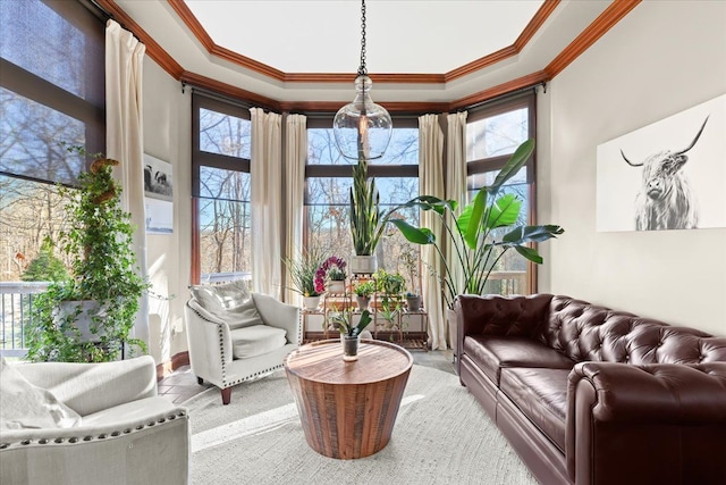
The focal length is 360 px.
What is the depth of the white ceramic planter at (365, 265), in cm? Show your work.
Edge pixels: (350, 264), (377, 264)
Real size ≈ 21.7 cm
Size in pixels = 377 − 350 = 27 px
Distance = focal length × real size / size in pixels = 360 × 21.7 / 27 = 289.3 cm
